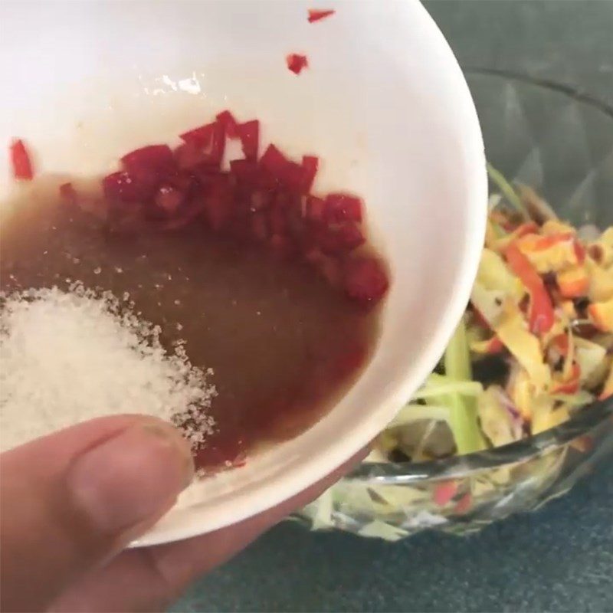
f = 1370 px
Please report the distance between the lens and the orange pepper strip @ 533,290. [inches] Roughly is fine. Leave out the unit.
17

